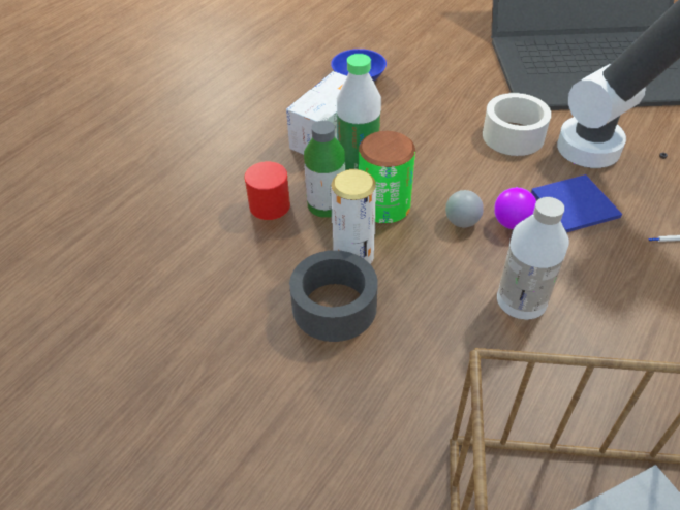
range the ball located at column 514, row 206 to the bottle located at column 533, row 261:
157 mm
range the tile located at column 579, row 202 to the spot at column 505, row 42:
434 mm
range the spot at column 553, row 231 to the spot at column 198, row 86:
714 mm
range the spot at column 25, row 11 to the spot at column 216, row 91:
531 mm
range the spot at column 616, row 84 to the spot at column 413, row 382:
502 mm
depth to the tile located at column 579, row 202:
933 mm
